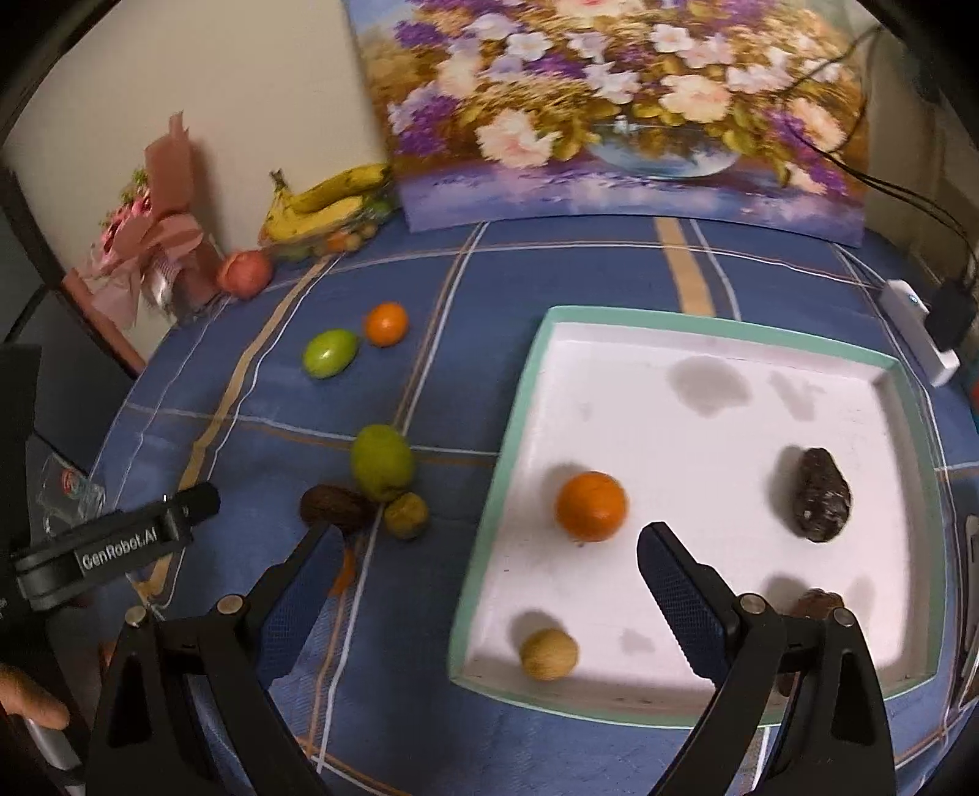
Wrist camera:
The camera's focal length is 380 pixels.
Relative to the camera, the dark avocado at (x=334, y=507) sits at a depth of 0.20 meters.
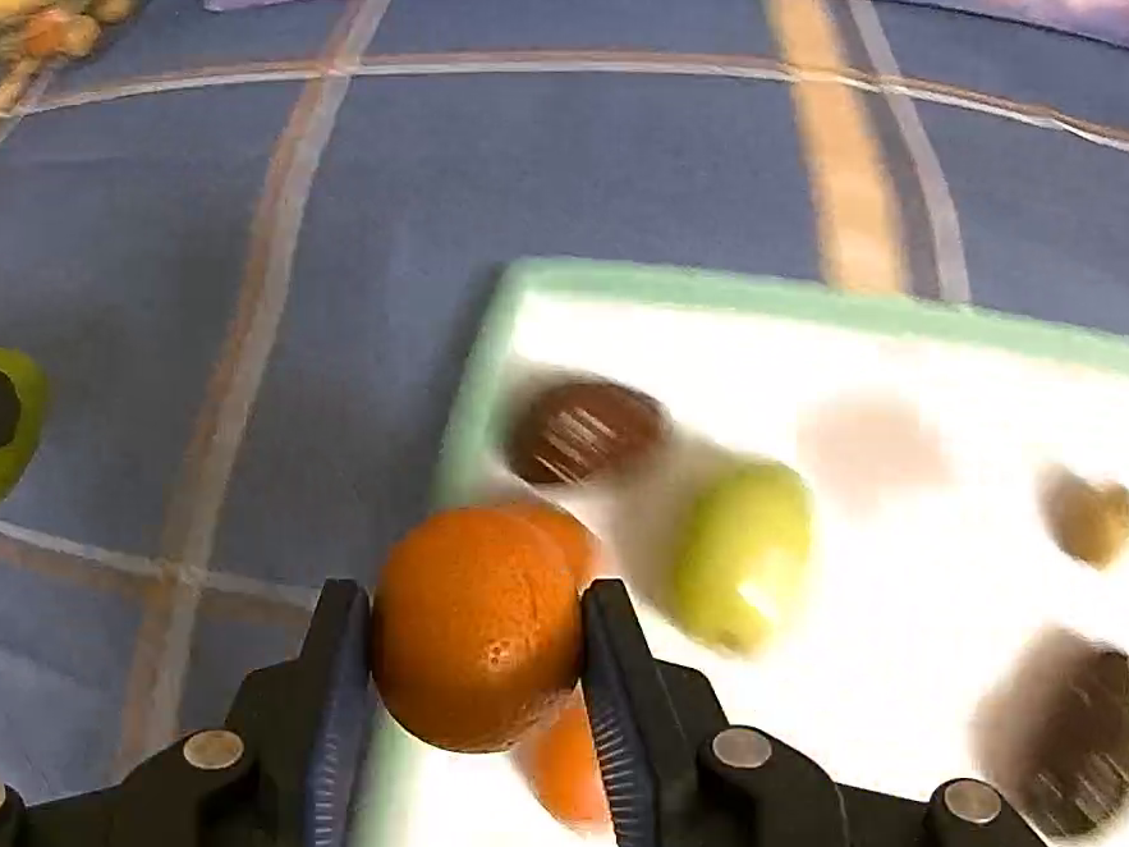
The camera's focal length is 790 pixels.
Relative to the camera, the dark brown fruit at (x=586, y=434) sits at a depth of 0.19 meters.
